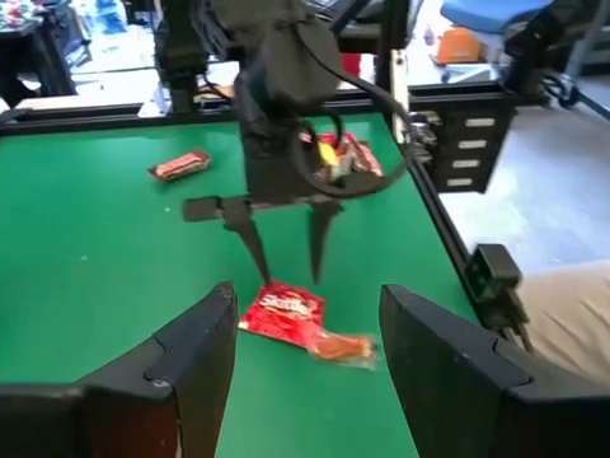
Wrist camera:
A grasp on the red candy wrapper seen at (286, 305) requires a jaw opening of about 0.070 m.
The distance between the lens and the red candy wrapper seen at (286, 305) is 0.413 m.
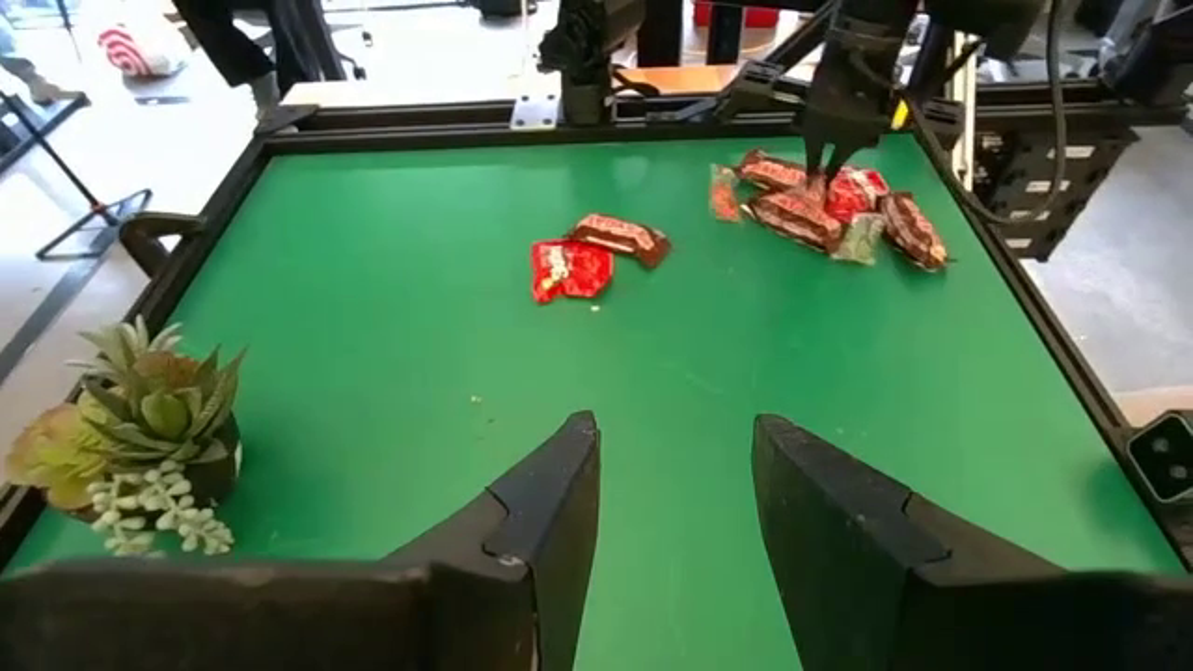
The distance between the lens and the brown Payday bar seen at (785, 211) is 0.548 m.
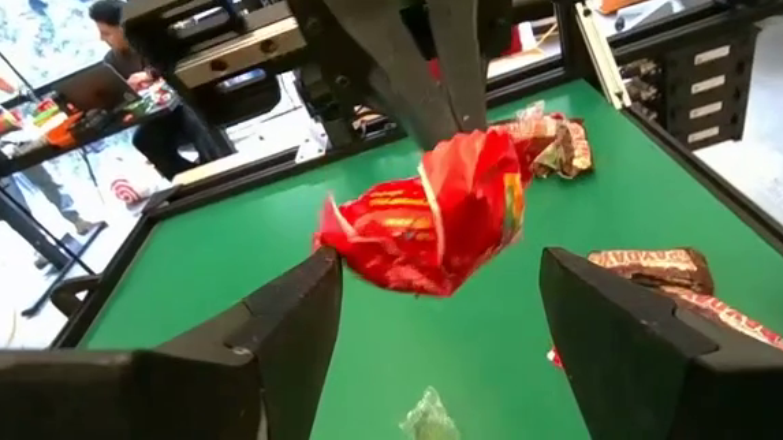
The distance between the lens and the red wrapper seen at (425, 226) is 0.096 m.
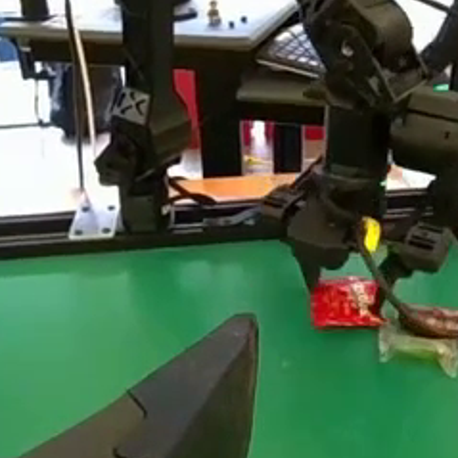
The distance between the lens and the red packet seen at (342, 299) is 0.592 m.
